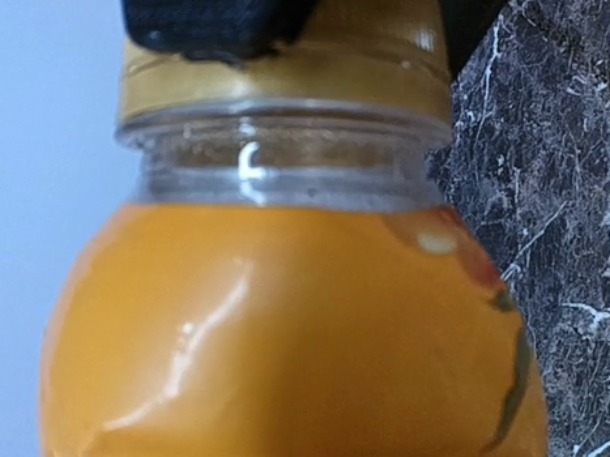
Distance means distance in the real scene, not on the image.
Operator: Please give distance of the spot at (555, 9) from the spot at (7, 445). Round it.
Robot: ~93cm
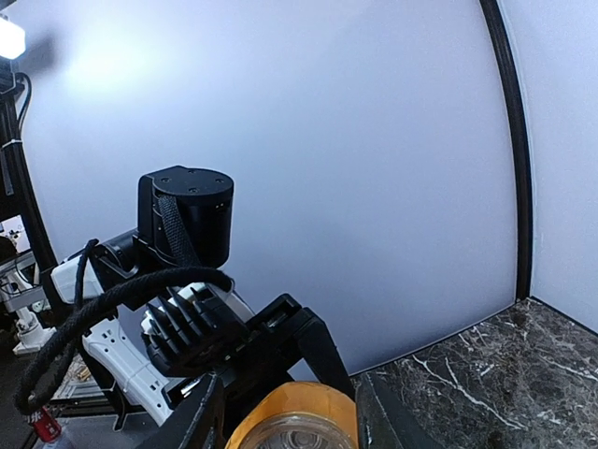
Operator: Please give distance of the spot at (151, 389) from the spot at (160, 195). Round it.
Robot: ~32cm
